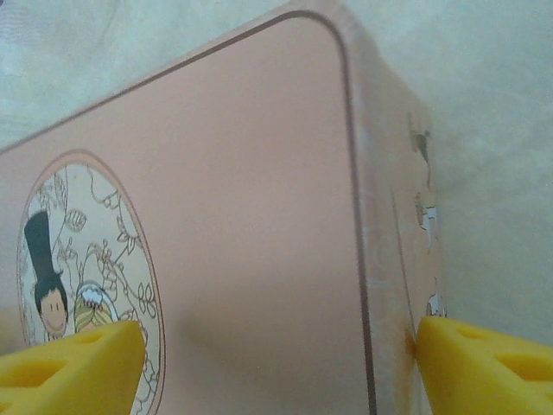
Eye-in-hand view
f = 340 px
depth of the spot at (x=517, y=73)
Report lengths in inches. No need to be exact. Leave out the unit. 5
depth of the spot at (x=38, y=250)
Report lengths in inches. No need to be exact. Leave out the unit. 6
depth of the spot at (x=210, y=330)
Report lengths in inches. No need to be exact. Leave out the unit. 4
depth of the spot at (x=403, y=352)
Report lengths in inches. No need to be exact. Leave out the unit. 3
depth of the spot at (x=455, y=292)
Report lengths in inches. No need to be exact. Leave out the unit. 5
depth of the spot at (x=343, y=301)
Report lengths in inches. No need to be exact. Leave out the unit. 3
